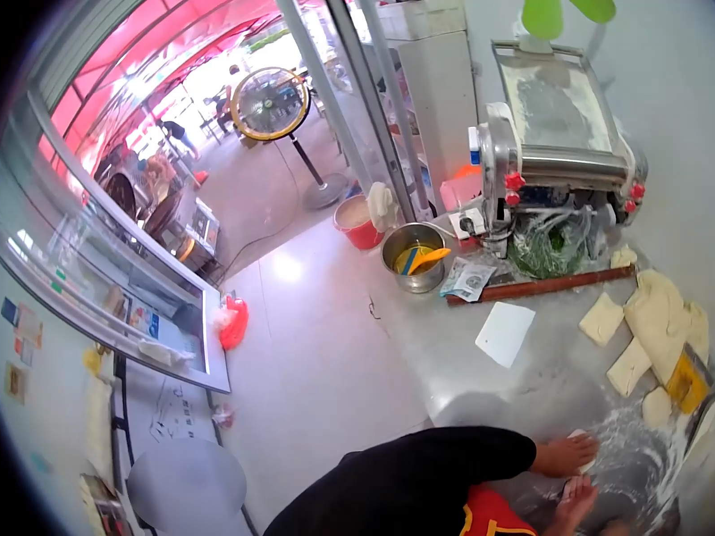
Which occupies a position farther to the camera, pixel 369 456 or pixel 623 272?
pixel 623 272

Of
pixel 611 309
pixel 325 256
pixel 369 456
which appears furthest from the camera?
pixel 325 256

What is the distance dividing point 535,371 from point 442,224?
0.471 m

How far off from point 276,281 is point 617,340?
1.988 metres

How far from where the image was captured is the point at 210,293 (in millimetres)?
1933

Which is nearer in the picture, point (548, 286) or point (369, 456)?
point (369, 456)

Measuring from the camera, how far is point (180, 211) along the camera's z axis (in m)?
2.019

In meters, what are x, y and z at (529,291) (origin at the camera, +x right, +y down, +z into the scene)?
(0.402, 0.054, 0.555)

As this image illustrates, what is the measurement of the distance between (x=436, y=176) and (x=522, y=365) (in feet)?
3.141

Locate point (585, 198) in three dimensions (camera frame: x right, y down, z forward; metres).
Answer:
(0.614, -0.199, 0.538)

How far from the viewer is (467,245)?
2.324 feet

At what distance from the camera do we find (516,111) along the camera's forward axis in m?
0.439

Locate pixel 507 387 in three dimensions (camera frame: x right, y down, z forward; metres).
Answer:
(0.314, 0.260, 0.486)

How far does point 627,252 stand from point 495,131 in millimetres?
511

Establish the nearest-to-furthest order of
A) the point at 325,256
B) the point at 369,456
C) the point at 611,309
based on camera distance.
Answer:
the point at 369,456 < the point at 611,309 < the point at 325,256

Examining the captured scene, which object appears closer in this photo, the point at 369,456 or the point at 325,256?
the point at 369,456

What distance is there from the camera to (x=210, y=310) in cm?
182.6

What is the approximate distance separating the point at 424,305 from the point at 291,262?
60.03 inches

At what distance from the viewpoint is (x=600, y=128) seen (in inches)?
13.83

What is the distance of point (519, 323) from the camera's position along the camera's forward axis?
542 millimetres

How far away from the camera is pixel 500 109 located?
16.92 inches

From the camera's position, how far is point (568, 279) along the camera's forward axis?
1.686 feet

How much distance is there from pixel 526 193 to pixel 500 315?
307mm
